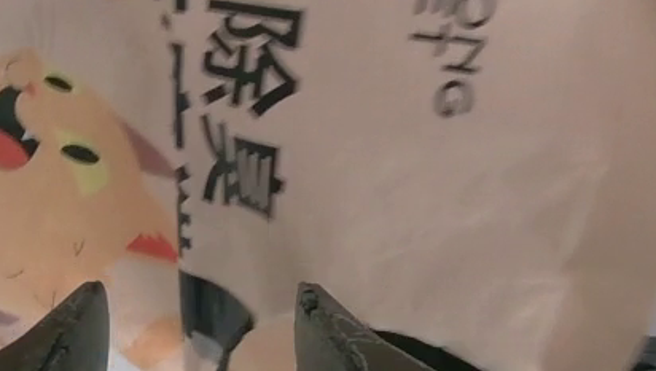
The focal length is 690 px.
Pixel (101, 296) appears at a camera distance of 0.131 meters.
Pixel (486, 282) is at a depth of 0.158 meters.
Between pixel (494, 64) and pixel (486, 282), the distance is 0.047 meters.
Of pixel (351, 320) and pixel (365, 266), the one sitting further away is pixel (365, 266).
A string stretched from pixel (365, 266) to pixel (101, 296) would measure 0.060 meters.
